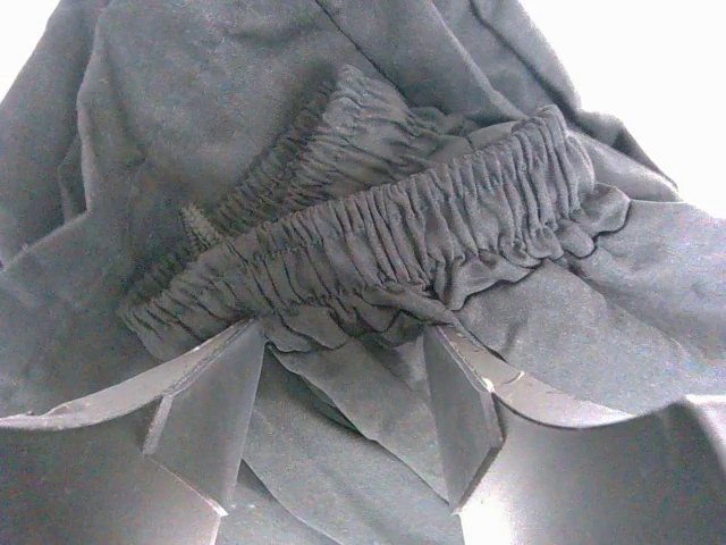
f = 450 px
<question>What's the camera depth reading for pixel (457, 330)? I need it in cm.</question>
<answer>around 12.8 centimeters</answer>
<question>Looking at this photo, what's the depth of pixel (140, 367)? I need it in cm.</question>
<answer>around 14.6 centimeters</answer>
<question>Let me know the depth of pixel (245, 313). I need it in cm.</question>
<answer>around 12.7 centimeters</answer>
